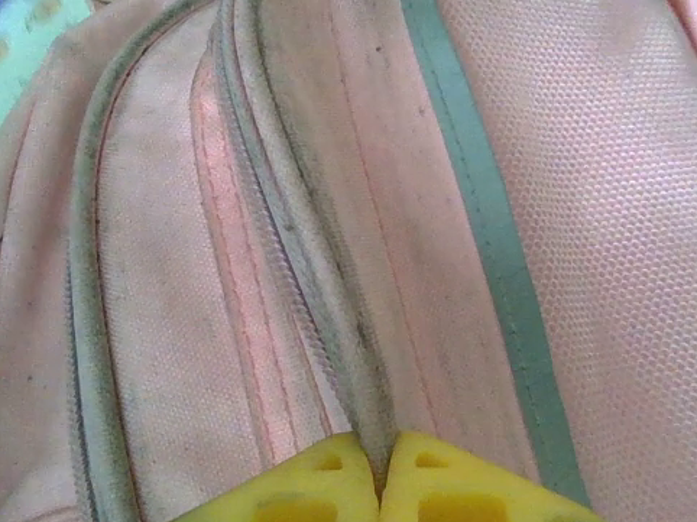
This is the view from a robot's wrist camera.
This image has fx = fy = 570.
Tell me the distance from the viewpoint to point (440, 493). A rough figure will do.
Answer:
That's 7 cm.
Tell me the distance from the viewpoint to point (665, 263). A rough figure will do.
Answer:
That's 10 cm.
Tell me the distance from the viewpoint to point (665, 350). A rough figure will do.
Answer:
That's 10 cm.
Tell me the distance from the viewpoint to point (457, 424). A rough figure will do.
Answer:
That's 10 cm.
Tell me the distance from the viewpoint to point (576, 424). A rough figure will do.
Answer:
That's 10 cm.
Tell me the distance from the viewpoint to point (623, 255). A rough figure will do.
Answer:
That's 10 cm.
